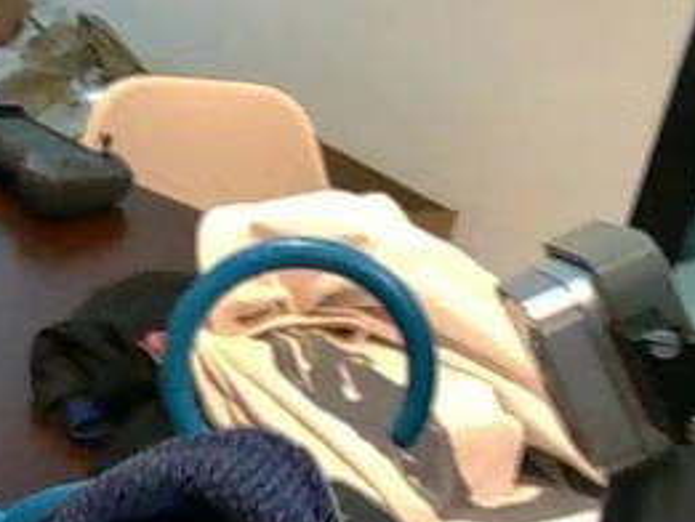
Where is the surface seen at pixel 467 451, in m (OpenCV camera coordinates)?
(0.054, 0.088, 0.500)

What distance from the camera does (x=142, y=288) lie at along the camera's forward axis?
59.8 cm

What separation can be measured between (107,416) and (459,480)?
164 millimetres

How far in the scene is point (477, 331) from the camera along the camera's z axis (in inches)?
20.15

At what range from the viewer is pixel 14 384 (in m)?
0.509

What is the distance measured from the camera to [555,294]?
0.763ft

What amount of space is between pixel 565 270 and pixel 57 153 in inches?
22.08

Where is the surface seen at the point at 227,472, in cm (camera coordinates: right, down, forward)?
(-1.0, 1.8, 9.0)

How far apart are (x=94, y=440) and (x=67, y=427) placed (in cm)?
1.6

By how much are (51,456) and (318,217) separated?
0.161 metres

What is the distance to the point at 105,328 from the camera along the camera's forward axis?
52.8 centimetres

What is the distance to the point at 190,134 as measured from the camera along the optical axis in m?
0.963

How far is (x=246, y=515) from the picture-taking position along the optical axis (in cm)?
8.8

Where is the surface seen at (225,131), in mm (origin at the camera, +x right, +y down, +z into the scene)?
(-111, -115, 975)

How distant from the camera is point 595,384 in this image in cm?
23.3

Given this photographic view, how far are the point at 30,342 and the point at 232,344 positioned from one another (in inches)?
5.15

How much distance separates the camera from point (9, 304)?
584 mm
